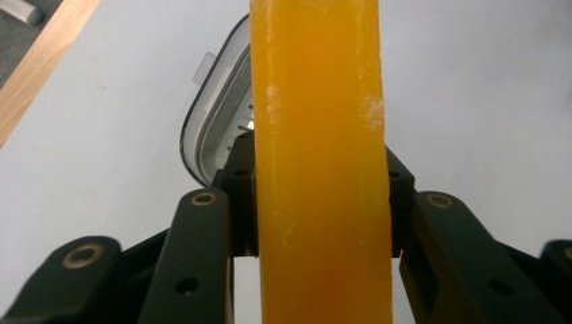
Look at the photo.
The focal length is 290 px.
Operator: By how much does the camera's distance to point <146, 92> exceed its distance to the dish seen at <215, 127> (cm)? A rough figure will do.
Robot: 6 cm
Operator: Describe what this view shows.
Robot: A black gripper is holding a long orange bar close to the camera. Behind it, a clear container with a grey inside sits on a white surface. A strip of wood and a bit of dark floor show in the top left corner.
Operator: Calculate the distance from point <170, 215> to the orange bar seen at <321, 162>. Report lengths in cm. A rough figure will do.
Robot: 19 cm
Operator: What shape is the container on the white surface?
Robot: Elongated with rounded corners
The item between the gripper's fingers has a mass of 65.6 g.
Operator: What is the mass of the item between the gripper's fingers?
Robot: 65.6 g
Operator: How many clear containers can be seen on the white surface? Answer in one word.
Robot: One
